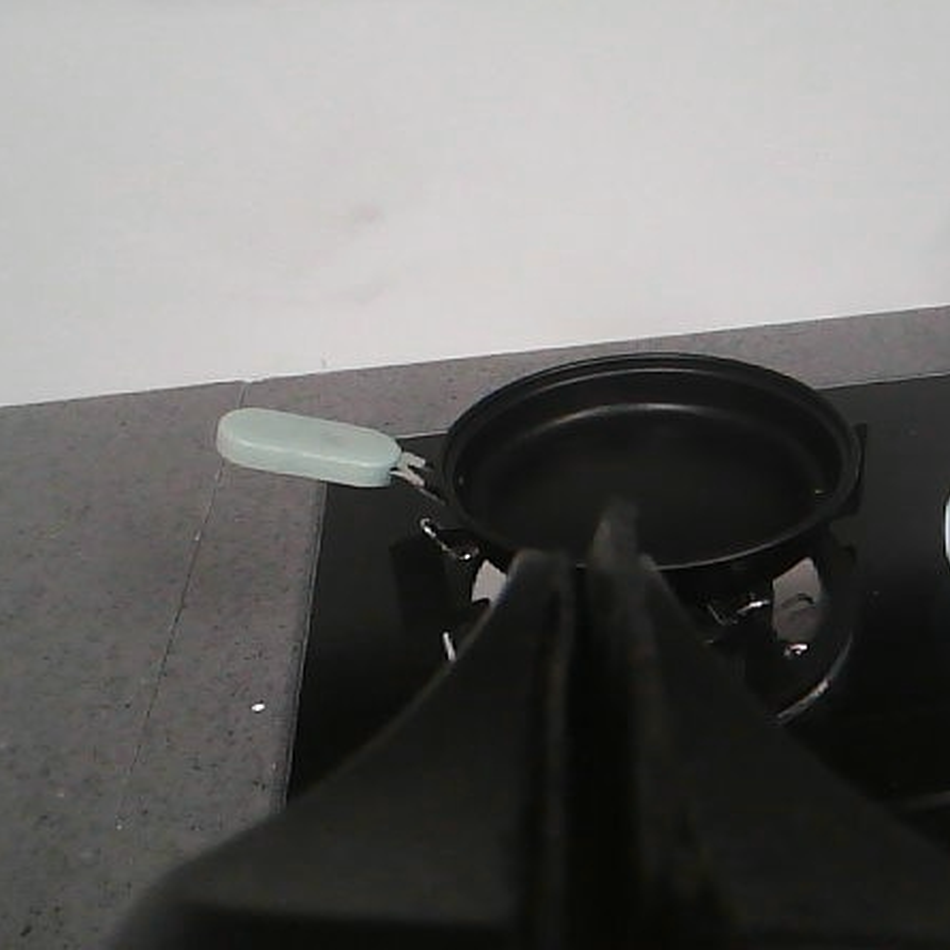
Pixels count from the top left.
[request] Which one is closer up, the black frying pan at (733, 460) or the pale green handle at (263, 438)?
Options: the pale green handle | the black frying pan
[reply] the pale green handle
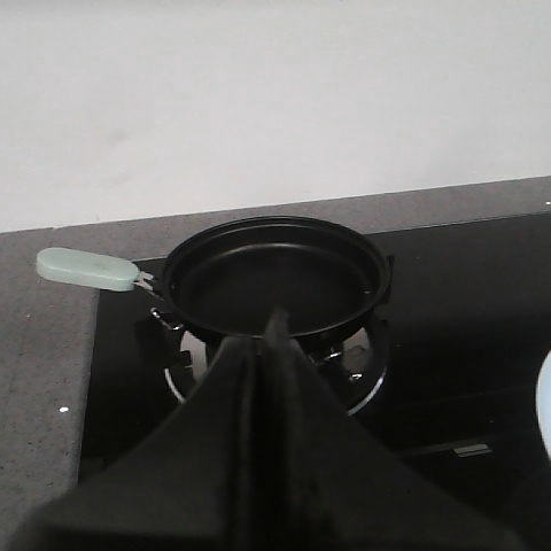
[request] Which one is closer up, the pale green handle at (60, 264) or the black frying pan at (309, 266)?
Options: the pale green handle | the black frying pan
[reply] the pale green handle
